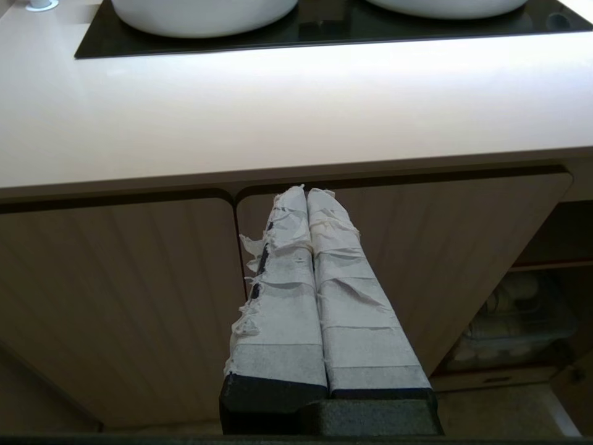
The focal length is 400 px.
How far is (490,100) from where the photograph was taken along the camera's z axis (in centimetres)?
51.6

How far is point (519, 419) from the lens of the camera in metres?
1.135

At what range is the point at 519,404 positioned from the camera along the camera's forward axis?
115.9cm

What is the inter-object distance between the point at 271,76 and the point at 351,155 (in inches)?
7.49

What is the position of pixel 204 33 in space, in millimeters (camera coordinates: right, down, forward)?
(-137, -283, 595)

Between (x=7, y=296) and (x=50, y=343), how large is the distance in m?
0.156

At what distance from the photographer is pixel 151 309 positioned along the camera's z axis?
0.596 metres

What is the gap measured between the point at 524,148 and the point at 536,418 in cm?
101.5

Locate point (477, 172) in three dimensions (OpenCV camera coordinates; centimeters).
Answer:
(20.9, -5.7, 47.7)

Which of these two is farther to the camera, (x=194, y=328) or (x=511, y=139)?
(x=194, y=328)

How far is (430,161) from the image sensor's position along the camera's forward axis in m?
0.442

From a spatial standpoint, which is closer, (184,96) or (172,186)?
(172,186)

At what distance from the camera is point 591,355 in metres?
0.997

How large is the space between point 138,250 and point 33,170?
146mm

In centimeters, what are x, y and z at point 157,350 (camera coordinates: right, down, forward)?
(-25.1, 22.9, 70.5)

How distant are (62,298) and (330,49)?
531 mm

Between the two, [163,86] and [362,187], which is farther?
[163,86]

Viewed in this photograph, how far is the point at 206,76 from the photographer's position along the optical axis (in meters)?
0.544

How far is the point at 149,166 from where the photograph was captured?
0.421 metres

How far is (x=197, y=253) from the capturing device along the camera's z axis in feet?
1.663

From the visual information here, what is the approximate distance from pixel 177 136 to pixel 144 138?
0.038 meters

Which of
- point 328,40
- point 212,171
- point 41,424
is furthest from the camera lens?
point 41,424

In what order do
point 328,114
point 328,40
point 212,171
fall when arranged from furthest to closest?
point 328,40 → point 328,114 → point 212,171
